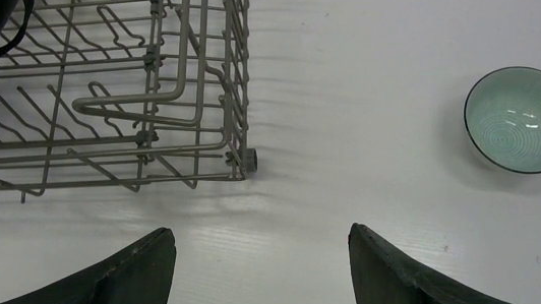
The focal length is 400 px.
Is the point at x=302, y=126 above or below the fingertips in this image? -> Above.
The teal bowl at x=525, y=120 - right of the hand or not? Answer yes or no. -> Yes.
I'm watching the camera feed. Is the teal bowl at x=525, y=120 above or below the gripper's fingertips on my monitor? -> Above.
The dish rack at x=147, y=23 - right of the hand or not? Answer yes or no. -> No.
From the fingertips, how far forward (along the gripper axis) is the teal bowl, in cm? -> 24.3
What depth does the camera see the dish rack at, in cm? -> 48.5
